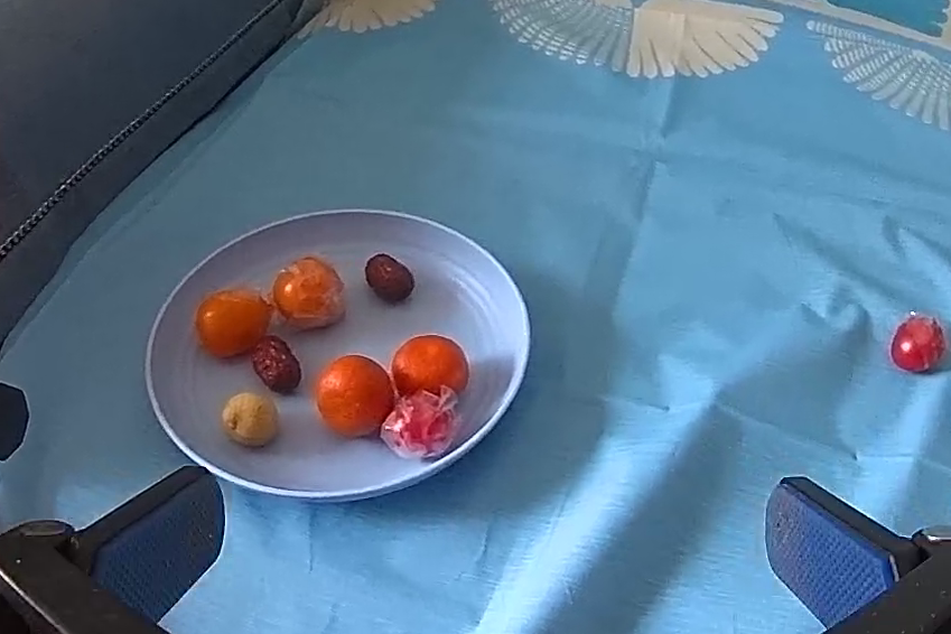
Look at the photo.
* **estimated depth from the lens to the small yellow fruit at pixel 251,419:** 366 mm
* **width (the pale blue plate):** 188 mm
